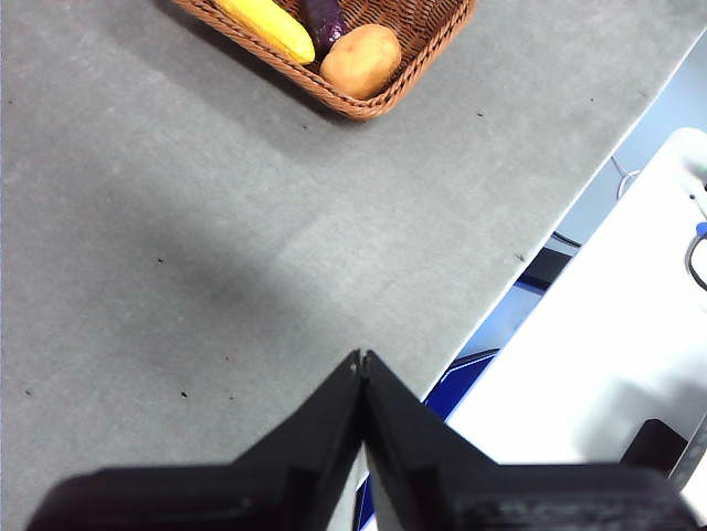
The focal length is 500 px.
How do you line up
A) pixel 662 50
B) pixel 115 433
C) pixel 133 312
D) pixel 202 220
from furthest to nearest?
1. pixel 662 50
2. pixel 202 220
3. pixel 133 312
4. pixel 115 433

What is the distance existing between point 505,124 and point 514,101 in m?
0.032

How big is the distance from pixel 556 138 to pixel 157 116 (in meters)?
0.406

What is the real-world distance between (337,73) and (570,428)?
38.6cm

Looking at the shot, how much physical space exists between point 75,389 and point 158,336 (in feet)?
0.246

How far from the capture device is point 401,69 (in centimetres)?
52.6

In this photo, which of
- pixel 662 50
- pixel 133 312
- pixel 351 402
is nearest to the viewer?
pixel 351 402

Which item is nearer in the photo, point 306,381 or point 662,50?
point 306,381

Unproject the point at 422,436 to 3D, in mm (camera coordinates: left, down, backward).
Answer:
(-10, 29, -87)

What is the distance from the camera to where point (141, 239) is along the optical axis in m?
0.461

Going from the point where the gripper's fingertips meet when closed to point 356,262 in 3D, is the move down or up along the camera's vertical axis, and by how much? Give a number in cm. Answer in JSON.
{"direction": "up", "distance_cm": 3.0}

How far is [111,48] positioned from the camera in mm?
538

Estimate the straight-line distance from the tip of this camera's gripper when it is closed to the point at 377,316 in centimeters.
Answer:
31.1

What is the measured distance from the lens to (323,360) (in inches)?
16.83

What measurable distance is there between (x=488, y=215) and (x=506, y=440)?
8.05 inches

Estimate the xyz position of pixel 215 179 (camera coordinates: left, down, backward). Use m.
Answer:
(0.141, -0.084, -0.486)

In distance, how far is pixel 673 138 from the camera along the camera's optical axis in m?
0.532

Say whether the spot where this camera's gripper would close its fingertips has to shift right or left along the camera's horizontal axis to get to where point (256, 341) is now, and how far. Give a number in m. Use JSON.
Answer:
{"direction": "left", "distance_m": 0.090}

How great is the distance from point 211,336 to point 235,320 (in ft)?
0.080

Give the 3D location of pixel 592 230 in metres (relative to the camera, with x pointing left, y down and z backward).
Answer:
(-0.224, -0.035, -0.490)

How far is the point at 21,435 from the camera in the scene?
1.307 ft

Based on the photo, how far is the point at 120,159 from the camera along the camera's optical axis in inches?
19.30

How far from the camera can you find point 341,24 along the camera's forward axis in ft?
1.747

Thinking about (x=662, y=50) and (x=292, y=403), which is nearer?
(x=292, y=403)

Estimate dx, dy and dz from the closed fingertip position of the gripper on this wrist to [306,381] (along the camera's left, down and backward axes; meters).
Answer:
(0.046, 0.070, -0.289)

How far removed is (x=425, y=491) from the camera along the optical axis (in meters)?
0.063
